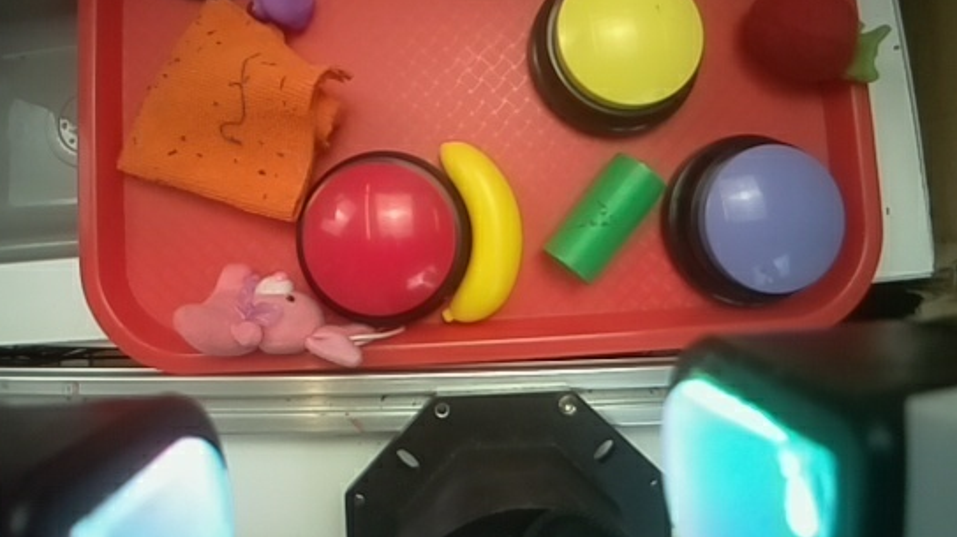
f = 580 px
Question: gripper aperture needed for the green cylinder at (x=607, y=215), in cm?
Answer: Something like 2.9 cm.

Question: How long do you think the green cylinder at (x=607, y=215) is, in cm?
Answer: 6.2 cm.

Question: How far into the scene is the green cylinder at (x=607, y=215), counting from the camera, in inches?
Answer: Roughly 10.7 in from the viewpoint.

